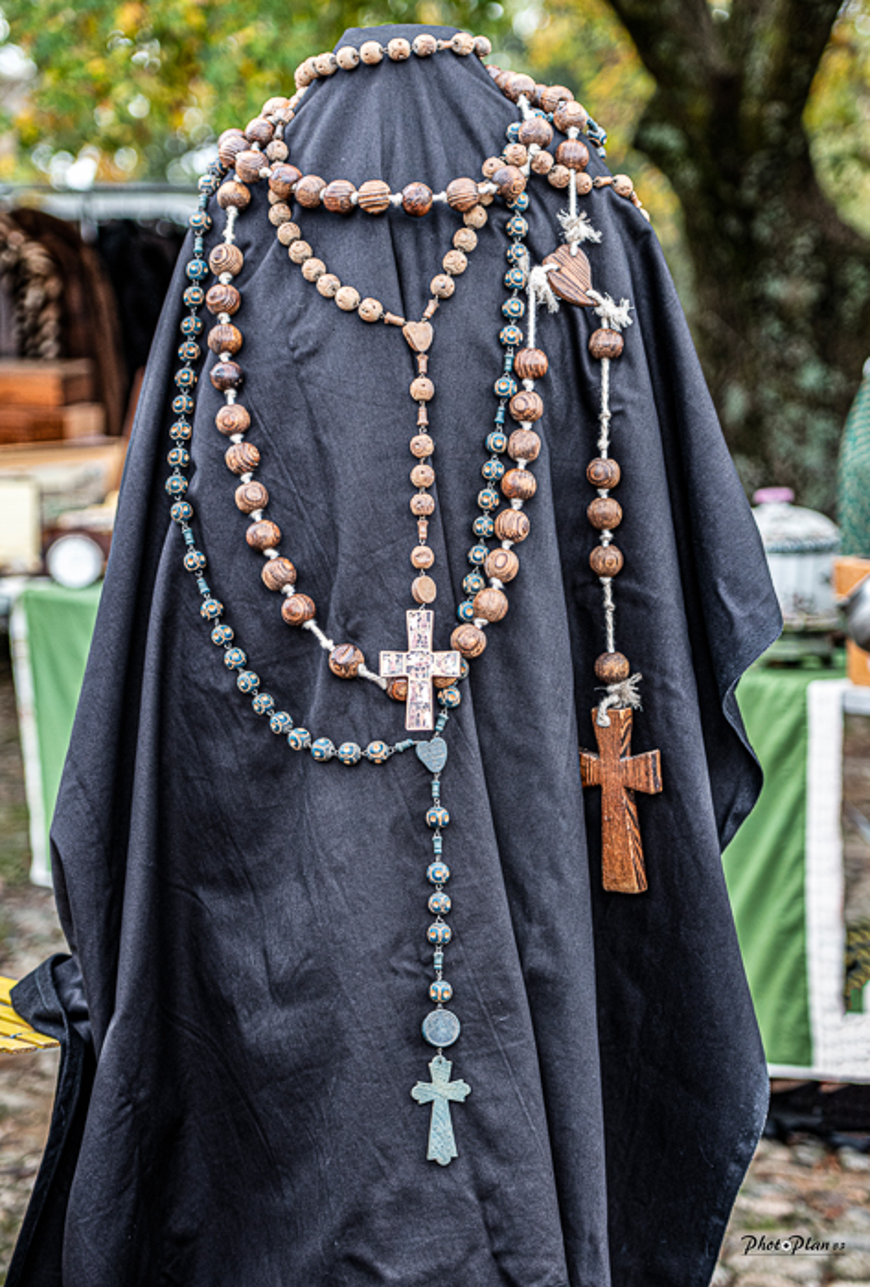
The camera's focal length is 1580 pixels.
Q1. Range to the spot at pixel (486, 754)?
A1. 108.7 cm

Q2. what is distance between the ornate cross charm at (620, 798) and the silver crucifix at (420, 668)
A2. 18.1 cm

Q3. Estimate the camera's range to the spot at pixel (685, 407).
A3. 112.2 cm

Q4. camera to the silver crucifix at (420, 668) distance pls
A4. 105.6 cm

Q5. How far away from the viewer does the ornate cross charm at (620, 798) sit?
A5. 112.0 cm

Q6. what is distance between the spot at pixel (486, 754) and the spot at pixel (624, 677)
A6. 11.9 cm

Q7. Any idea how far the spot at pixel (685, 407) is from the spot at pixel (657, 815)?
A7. 29.1 cm

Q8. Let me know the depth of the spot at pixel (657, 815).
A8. 113.1 cm

